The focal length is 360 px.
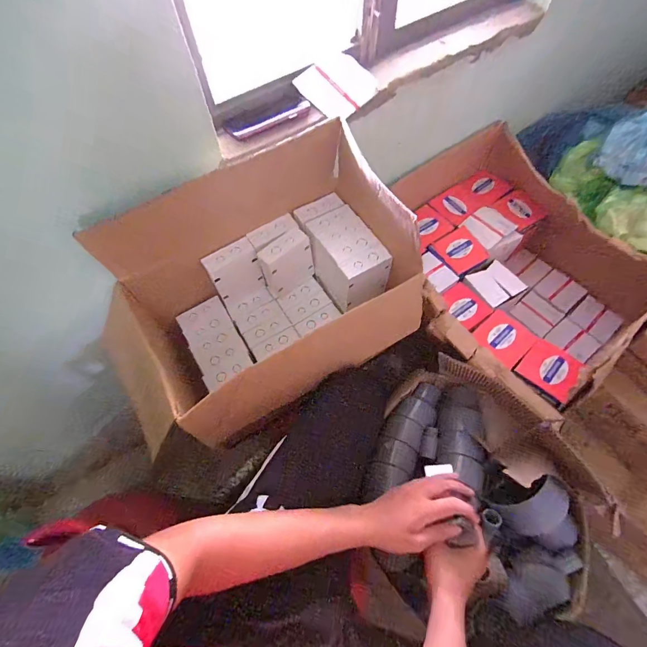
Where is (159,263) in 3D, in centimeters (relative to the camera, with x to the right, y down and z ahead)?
(-32.6, -11.9, 71.0)

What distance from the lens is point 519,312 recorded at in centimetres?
112.7

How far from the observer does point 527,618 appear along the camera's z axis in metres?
0.675

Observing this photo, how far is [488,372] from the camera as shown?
2.342 feet

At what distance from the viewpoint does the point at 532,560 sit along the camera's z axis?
2.316 ft

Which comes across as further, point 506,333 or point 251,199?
point 506,333

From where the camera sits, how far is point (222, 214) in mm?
757

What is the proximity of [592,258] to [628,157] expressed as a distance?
284 mm

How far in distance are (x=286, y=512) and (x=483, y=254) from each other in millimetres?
838

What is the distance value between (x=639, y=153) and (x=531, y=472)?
0.791 metres

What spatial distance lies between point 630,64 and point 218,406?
1981mm

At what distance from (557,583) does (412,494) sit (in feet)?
1.442

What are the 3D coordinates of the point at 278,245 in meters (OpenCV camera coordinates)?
(-0.090, -0.157, 0.718)

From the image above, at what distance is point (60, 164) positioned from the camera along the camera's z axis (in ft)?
1.590

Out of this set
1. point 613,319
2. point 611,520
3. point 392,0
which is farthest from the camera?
point 613,319

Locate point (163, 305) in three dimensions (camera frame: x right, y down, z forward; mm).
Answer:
(-338, -38, 753)

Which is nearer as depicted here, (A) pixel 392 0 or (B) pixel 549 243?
(A) pixel 392 0

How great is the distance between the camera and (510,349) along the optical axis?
33.50 inches

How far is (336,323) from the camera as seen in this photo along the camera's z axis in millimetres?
622

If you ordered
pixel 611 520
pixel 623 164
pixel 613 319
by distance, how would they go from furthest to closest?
1. pixel 613 319
2. pixel 623 164
3. pixel 611 520

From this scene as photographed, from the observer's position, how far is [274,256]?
0.721m

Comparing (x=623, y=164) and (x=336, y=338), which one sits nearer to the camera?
(x=336, y=338)

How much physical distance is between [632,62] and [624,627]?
6.268 feet
